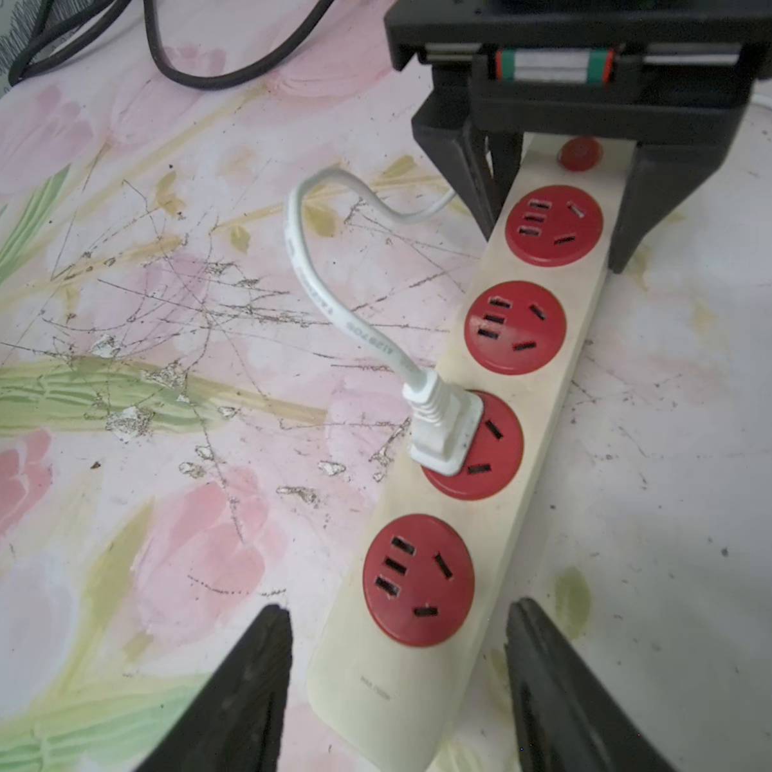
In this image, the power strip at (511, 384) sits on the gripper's right.
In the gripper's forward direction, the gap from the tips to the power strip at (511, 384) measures 0.080 m.
